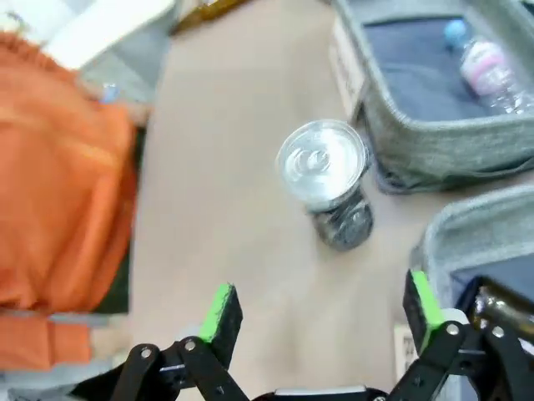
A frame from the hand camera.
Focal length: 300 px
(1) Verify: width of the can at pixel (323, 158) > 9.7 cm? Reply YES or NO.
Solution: NO
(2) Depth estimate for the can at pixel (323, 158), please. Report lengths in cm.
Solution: 18.2 cm
